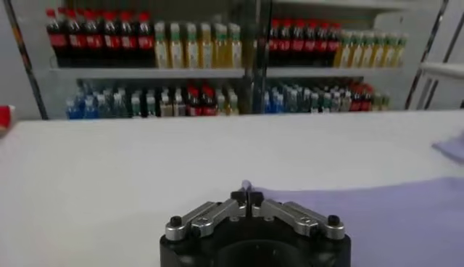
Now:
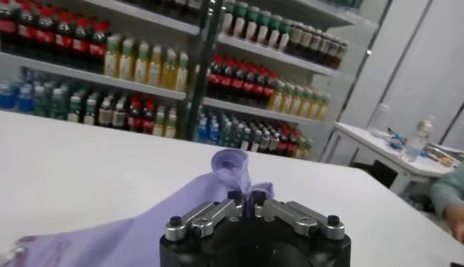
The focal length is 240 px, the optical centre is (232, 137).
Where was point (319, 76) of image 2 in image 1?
[387, 14]
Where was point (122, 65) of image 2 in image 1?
[174, 53]
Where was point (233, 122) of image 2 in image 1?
[298, 90]
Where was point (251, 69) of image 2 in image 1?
[310, 25]
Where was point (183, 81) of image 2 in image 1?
[239, 55]
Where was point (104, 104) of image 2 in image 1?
[164, 100]
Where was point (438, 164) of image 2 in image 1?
out of view
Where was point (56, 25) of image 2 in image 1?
[102, 25]
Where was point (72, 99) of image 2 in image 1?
[133, 100]
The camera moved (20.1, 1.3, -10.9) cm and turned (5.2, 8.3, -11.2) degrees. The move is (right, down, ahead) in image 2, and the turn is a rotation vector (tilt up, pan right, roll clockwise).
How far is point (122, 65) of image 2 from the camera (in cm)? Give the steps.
Same point in image 1: (174, 53)
Lens distortion: small
Without the rotation = (174, 53) rotated by (-5.2, -8.3, 11.2) degrees = (154, 61)
Shift in x = 154 − 122 = 32 px
Pixels from centre = 154 − 232 = -78 px
Depth = (focal length × move right − pixels from centre × move ahead) / shift = (240 × 20.1 − (-78) × (-10.9)) / 32 = (4824 − 850.2) / 32 = 3973.8 / 32 = 124.2 cm
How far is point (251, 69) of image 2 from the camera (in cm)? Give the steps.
Same point in image 1: (310, 25)
Lens distortion: small
Without the rotation = (310, 25) rotated by (-5.2, -8.3, 11.2) degrees = (288, 67)
Shift in x = 288 − 251 = 37 px
Pixels from centre = 288 − 232 = 56 px
Depth = (focal length × move right − pixels from centre × move ahead) / shift = (240 × 20.1 − 56 × (-10.9)) / 37 = (4824 − (-610.4)) / 37 = 5434.4 / 37 = 146.9 cm
